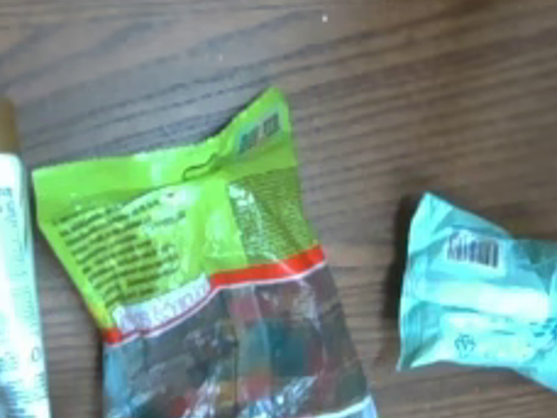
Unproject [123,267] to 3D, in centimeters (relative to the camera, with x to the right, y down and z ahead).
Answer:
(-6.4, 2.4, 32.6)

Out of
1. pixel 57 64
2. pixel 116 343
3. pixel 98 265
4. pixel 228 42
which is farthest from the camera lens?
pixel 228 42

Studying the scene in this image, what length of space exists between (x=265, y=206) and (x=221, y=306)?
48 mm

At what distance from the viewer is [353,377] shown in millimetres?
377

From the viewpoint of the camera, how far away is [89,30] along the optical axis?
377 mm

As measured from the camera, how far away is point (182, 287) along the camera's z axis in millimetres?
338

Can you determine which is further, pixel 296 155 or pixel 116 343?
pixel 296 155

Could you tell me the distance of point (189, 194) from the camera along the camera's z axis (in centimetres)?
32.7

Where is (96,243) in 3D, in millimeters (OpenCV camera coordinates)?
(-74, 14, 320)

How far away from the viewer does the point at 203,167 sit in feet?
1.098

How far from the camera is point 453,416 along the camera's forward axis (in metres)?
0.413

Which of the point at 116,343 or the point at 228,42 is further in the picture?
the point at 228,42

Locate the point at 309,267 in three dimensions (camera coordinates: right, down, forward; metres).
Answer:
(0.013, 0.026, 0.364)

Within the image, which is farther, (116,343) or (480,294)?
(480,294)

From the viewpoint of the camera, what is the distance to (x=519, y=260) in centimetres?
38.9

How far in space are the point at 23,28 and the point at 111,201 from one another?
0.363 feet

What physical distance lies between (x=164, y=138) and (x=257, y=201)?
0.066 m

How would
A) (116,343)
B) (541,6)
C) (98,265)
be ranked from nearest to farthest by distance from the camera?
(98,265) < (116,343) < (541,6)

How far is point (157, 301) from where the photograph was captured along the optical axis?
0.336 meters

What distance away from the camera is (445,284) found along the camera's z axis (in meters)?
0.381

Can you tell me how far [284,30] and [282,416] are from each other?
0.617 ft

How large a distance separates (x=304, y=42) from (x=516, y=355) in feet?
0.595

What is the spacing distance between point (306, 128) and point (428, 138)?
6.7cm
